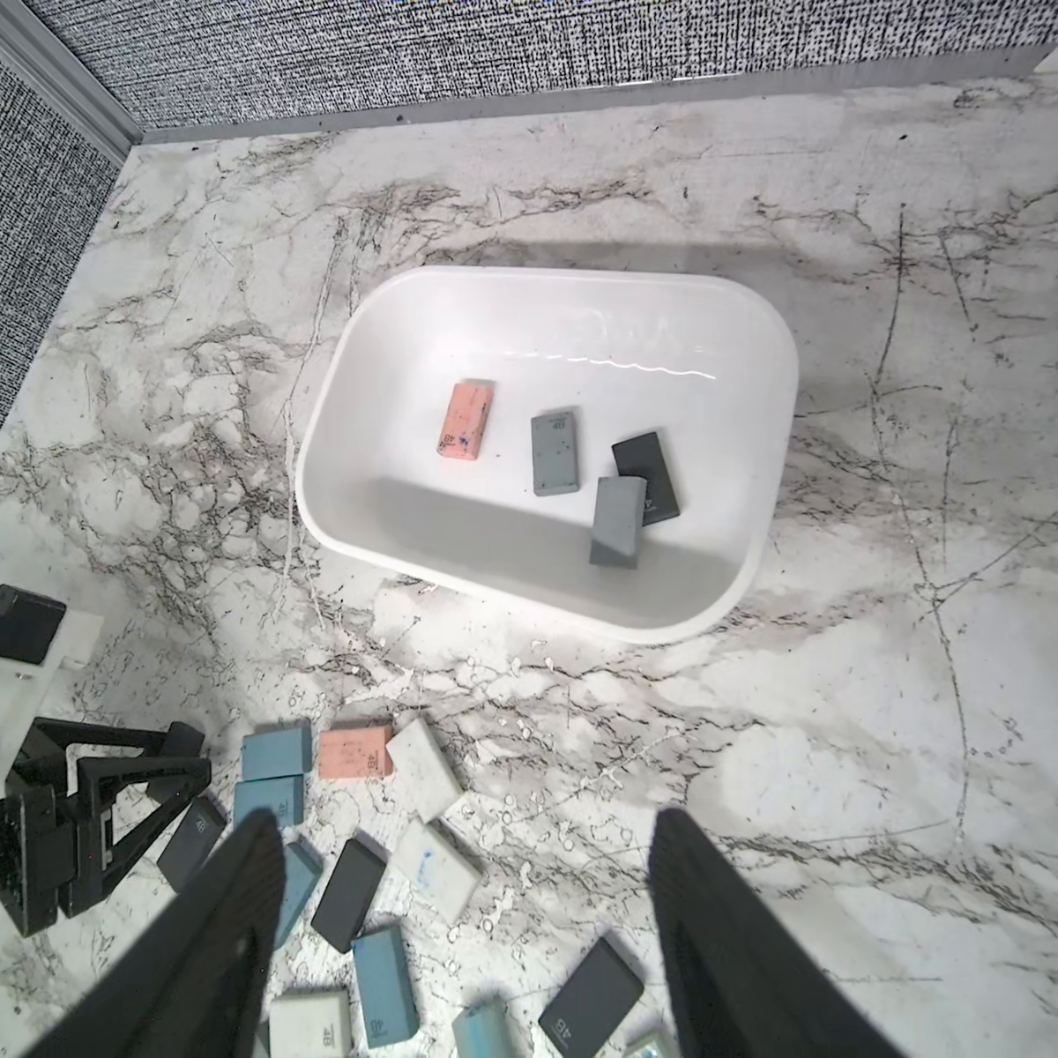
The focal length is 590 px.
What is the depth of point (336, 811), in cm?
34.6
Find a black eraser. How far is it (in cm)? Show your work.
Position in the image: (640, 460)
Opposite edges: (632, 438), (658, 521)
Size in pixels = sqrt((658 - 632)**2 + (521 - 438)**2) = 87 px
Actual size ~ 4.5 cm
Depth = focal length * actual size / size in pixels = 590 * 4.5 / 87 = 30.5 cm
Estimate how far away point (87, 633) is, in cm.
46.8
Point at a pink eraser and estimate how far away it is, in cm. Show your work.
Position in the image: (469, 402)
Opposite edges: (456, 458), (475, 381)
Size in pixels = sqrt((475 - 456)**2 + (458 - 381)**2) = 79 px
Actual size ~ 4.9 cm
Depth = focal length * actual size / size in pixels = 590 * 4.9 / 79 = 36.6 cm
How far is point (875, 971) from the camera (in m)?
0.24
